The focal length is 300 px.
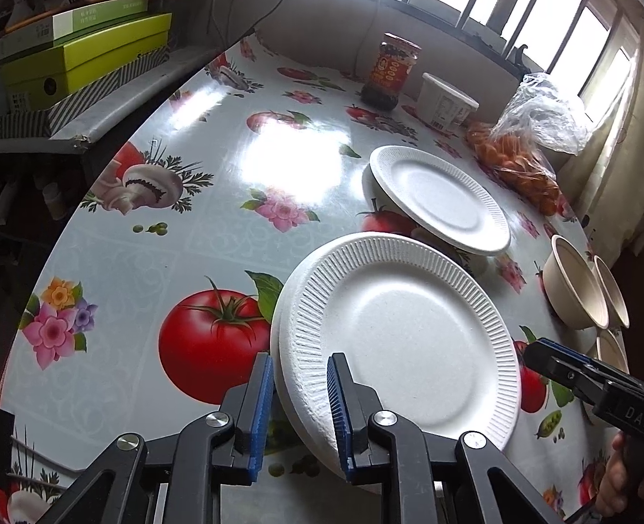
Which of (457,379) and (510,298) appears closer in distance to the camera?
(457,379)

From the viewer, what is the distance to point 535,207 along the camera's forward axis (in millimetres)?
459

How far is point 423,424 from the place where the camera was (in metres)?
0.14

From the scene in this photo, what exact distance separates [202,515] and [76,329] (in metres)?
0.14

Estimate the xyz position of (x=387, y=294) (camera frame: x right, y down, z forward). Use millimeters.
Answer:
(44, 21, 194)

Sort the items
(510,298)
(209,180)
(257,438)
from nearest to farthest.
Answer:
(257,438), (209,180), (510,298)

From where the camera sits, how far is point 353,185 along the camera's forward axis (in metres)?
0.27

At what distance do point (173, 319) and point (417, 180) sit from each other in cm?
28.2

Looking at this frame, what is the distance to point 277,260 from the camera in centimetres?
19.3

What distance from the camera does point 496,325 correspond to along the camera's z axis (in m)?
0.20

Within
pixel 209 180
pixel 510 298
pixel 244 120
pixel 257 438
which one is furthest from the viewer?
pixel 244 120

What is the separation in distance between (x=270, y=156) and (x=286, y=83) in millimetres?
245

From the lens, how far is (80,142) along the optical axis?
222 millimetres

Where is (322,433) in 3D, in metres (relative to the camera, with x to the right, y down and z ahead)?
(0.001, 0.074, 0.114)

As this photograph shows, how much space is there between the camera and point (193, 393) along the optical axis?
12.7cm

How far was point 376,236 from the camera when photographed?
205mm

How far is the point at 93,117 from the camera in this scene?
0.818ft

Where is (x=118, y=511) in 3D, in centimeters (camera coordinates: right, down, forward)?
(-4.2, 5.1, 3.4)

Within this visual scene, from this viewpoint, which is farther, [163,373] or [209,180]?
[209,180]

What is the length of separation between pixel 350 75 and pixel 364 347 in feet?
2.02

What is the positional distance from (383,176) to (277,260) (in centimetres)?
14.4

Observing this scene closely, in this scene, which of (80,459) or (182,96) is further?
(182,96)

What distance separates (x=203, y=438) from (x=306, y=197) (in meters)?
0.20
